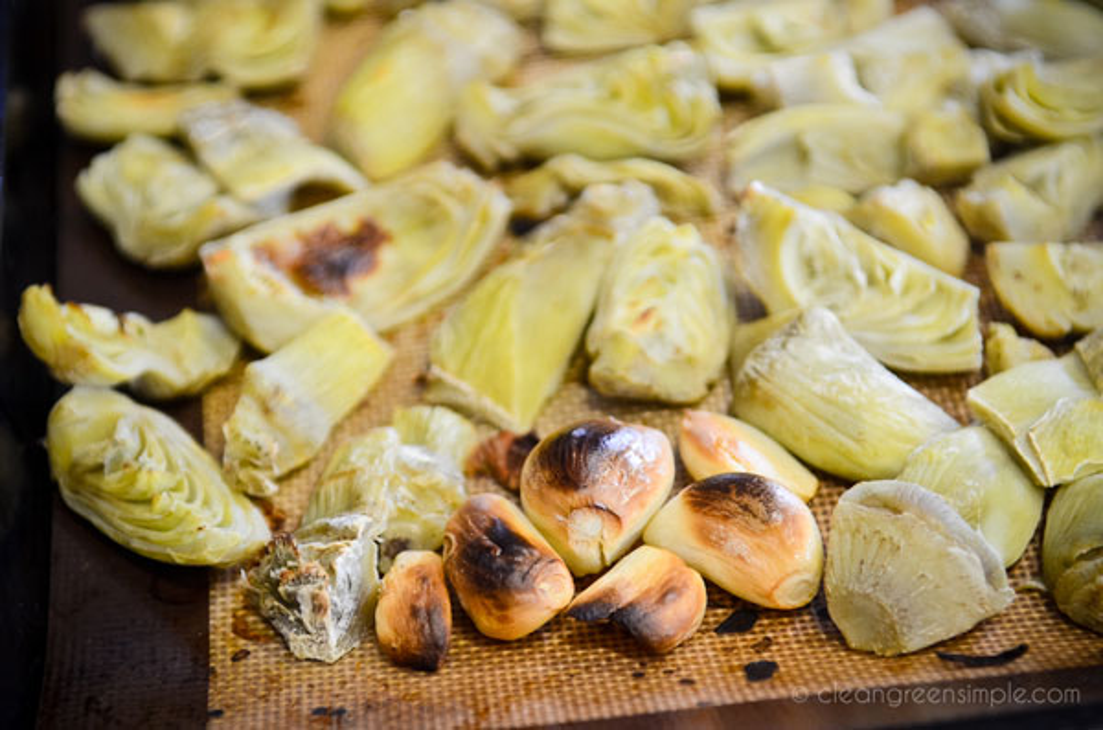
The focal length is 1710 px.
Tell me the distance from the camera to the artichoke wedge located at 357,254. 31.4 cm
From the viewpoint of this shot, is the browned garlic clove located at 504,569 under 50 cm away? Yes
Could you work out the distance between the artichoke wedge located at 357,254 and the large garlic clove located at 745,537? 9.7 cm
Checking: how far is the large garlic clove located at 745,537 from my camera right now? 25.9 cm
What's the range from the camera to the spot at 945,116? 32.1 cm
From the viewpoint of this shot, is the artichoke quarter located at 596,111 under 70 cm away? Yes
